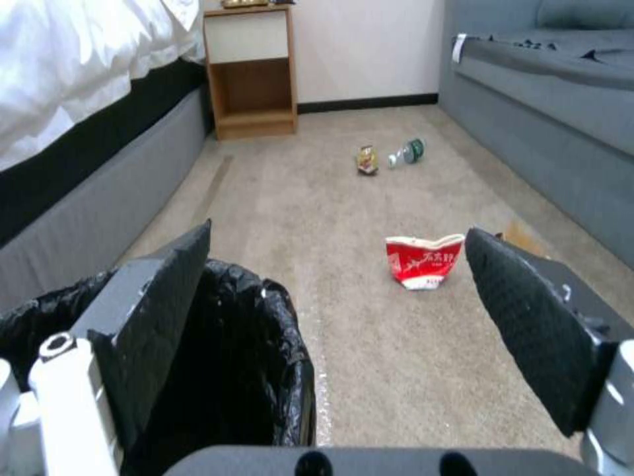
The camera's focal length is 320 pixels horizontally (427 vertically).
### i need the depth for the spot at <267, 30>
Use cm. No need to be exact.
142 cm.

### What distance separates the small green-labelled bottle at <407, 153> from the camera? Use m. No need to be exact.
1.22 m.

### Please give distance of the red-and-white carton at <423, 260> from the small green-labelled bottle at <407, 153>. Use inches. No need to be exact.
24 in.

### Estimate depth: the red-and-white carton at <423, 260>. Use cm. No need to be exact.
70 cm.

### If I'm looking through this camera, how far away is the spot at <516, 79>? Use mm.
1065 mm.

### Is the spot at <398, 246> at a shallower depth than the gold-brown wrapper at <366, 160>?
Yes.

